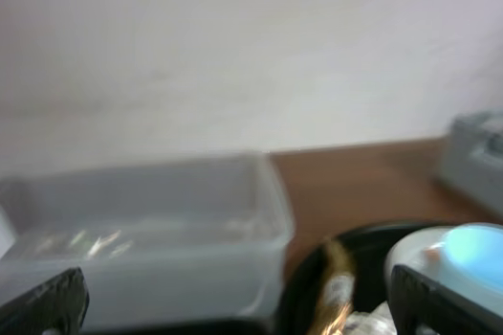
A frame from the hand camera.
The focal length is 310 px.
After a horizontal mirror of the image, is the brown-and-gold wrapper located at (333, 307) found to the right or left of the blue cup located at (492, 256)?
right
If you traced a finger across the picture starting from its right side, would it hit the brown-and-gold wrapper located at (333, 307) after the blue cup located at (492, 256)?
yes
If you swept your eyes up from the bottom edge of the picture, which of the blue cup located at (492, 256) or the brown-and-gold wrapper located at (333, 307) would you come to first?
the brown-and-gold wrapper
